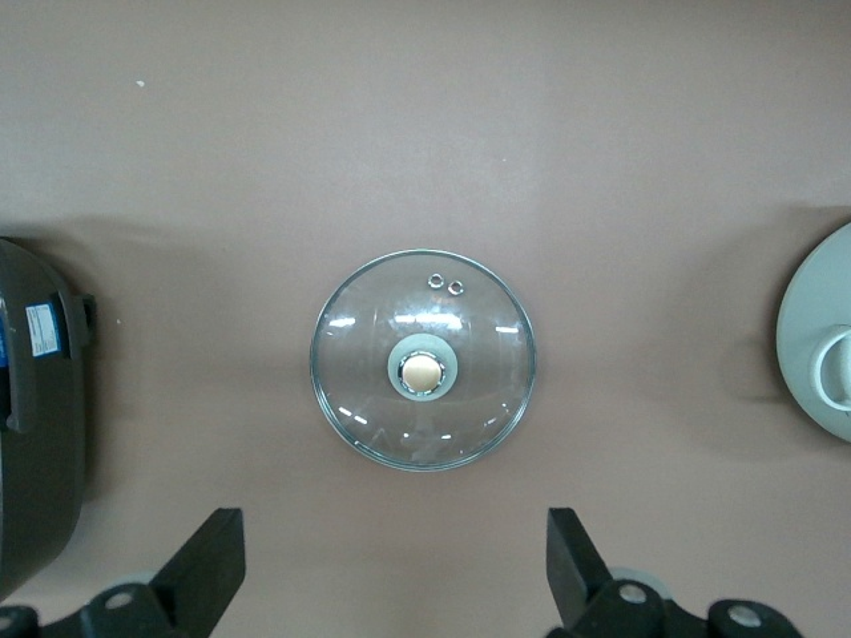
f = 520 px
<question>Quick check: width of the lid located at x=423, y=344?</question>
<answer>Close to 9.4 inches.</answer>
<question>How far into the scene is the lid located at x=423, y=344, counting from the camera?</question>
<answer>It's 20.3 inches away.</answer>
